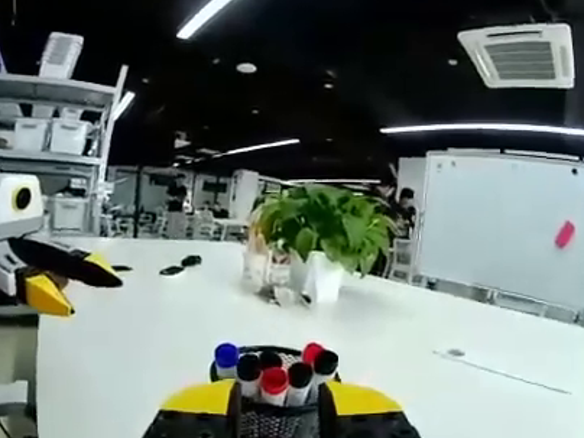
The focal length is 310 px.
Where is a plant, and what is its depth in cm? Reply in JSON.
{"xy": [343, 224], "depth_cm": 66.9}
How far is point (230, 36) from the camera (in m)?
2.52
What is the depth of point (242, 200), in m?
5.54
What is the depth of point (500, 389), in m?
0.32
